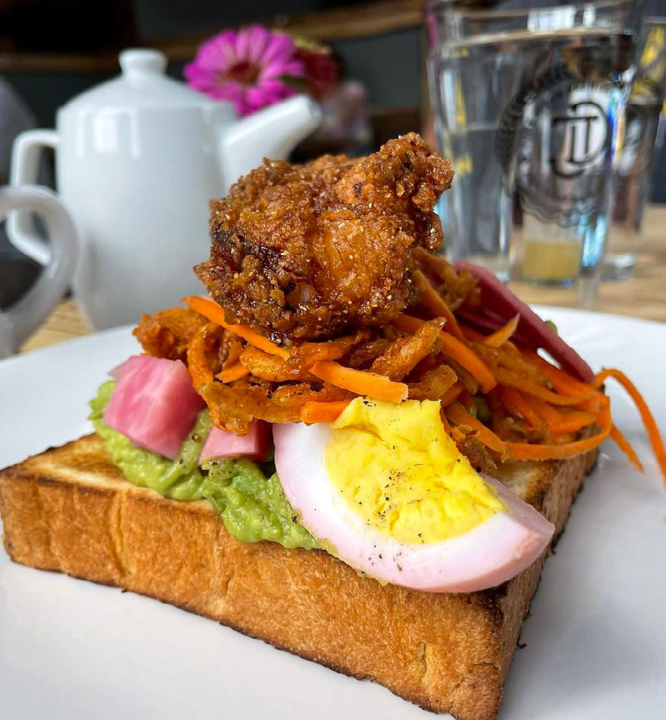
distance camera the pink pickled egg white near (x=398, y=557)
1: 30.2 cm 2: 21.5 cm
2
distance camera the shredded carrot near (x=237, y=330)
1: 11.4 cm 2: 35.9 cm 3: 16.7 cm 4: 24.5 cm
4
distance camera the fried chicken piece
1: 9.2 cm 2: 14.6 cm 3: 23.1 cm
3
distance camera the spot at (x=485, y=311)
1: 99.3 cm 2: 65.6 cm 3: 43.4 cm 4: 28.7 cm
4
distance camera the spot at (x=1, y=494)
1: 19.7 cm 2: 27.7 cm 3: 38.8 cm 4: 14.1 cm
2
